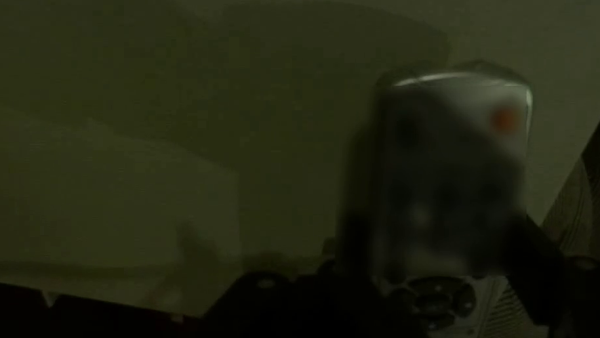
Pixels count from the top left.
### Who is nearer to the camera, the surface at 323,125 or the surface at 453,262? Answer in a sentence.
Of the surface at 323,125 and the surface at 453,262, the shallower in depth is the surface at 453,262.

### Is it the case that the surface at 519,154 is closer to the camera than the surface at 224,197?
Yes

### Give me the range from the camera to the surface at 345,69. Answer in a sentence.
The picture puts the surface at 345,69 at a depth of 16 cm.

